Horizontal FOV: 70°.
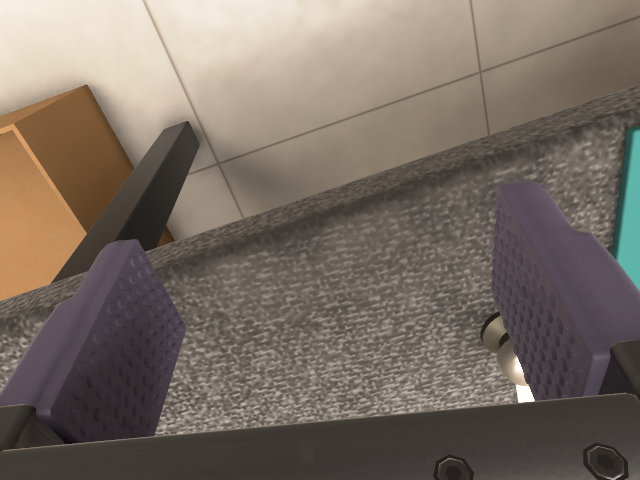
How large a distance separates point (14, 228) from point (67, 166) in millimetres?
414

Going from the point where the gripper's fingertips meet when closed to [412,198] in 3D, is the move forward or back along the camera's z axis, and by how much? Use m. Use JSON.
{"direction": "forward", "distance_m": 0.177}

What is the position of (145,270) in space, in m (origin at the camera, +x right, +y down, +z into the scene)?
(-0.048, 0.008, 0.127)

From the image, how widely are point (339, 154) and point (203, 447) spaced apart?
100.1 cm

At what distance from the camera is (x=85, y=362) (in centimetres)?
9.7

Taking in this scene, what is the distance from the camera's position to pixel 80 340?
98 millimetres

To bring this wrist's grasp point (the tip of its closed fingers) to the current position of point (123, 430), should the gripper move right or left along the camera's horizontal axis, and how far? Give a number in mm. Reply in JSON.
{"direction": "left", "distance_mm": 46}

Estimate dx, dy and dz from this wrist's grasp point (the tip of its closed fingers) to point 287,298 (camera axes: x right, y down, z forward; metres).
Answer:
(-0.024, 0.036, 0.205)

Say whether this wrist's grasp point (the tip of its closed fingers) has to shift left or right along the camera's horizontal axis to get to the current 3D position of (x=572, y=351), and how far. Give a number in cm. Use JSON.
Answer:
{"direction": "right", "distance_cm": 4.4}

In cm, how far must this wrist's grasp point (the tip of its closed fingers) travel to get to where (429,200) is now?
19.6

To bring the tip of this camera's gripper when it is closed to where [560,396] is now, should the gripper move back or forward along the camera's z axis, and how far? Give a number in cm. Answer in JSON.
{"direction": "back", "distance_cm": 4.1}

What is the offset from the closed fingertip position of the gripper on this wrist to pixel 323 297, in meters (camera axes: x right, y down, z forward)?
(0.002, 0.035, 0.208)

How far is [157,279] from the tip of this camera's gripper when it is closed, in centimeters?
4.7

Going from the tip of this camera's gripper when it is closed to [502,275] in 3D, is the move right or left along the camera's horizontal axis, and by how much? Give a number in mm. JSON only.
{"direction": "right", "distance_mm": 47}

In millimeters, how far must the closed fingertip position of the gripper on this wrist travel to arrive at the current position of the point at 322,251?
189

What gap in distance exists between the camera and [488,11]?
0.928m

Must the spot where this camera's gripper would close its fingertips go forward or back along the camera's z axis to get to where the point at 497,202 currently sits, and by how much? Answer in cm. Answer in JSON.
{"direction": "back", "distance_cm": 1.8}

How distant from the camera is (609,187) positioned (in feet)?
1.047

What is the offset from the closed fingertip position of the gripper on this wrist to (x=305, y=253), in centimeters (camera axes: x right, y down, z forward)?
(-1.1, 0.2, 18.8)

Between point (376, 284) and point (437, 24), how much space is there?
780 millimetres
